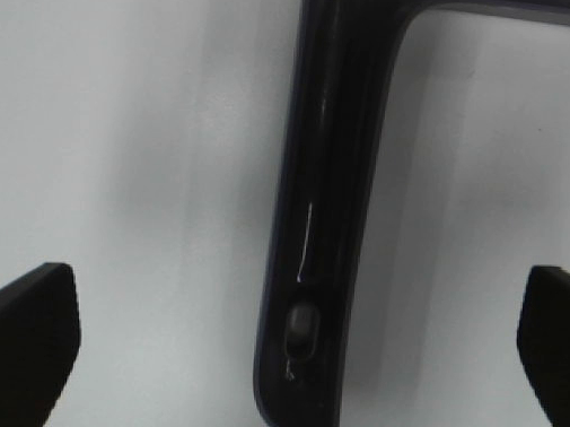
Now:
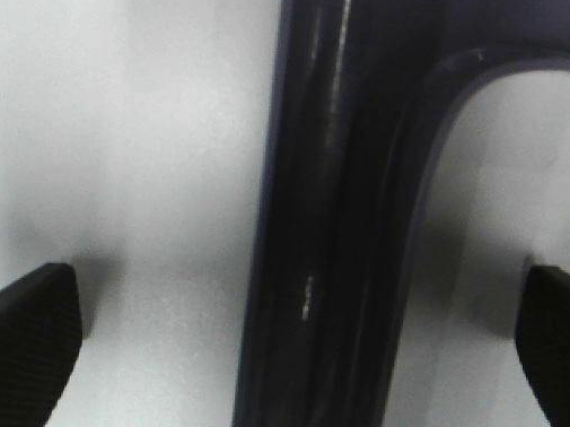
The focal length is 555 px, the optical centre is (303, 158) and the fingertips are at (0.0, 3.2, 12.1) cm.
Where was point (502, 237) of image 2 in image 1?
[443, 127]
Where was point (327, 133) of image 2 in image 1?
[331, 52]
